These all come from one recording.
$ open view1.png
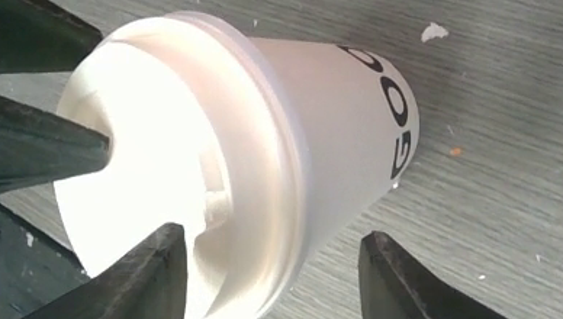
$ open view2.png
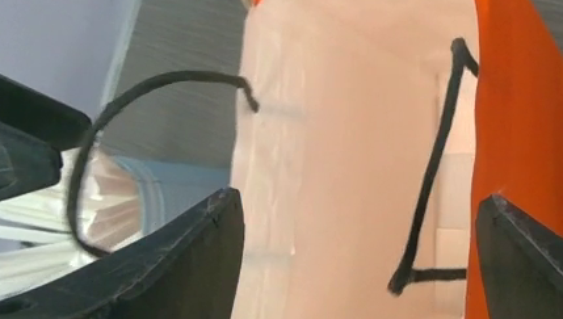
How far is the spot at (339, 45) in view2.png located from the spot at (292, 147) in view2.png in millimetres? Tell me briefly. About 71 mm.
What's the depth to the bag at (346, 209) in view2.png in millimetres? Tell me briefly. 342 mm or so.
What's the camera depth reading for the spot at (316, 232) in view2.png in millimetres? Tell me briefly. It's roughly 320 mm from the lens.
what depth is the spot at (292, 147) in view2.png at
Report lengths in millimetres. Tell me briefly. I'd say 299 mm.
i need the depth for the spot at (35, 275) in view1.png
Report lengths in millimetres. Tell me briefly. Approximately 419 mm.
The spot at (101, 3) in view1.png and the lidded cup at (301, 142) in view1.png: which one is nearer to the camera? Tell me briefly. The lidded cup at (301, 142) in view1.png, by the look of it.
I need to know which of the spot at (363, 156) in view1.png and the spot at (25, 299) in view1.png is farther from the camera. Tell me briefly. I think the spot at (25, 299) in view1.png.
